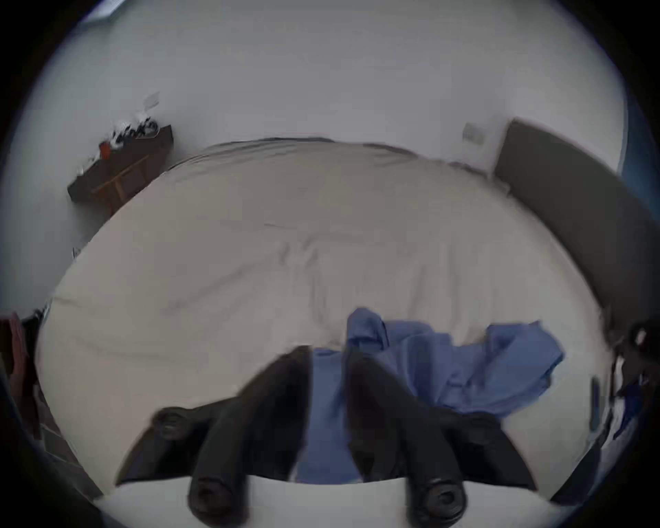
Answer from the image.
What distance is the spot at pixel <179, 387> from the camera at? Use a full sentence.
The camera is separated from the spot at pixel <179, 387> by 16.4 centimetres.
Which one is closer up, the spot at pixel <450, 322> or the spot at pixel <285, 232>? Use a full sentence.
In the depth comparison of the spot at pixel <450, 322> and the spot at pixel <285, 232>, the closer one is the spot at pixel <450, 322>.
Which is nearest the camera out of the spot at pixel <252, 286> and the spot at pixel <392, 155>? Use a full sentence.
Of the two, the spot at pixel <252, 286> and the spot at pixel <392, 155>, the one nearest the camera is the spot at pixel <252, 286>.
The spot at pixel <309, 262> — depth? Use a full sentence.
The distance between the lens and the spot at pixel <309, 262> is 32.3 centimetres.
